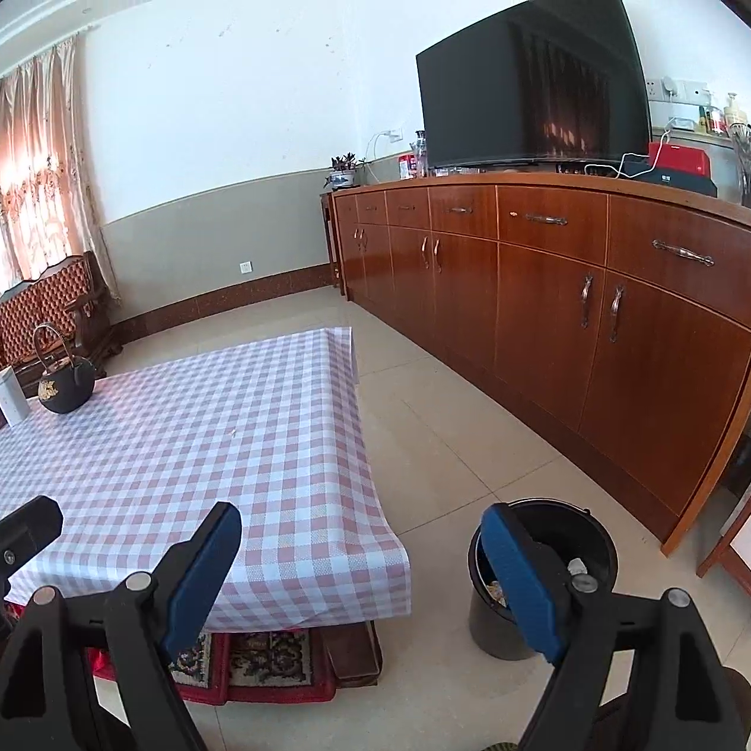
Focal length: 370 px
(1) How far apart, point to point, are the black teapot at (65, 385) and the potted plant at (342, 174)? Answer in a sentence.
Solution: The estimated distance from the potted plant at (342, 174) to the black teapot at (65, 385) is 236.9 centimetres.
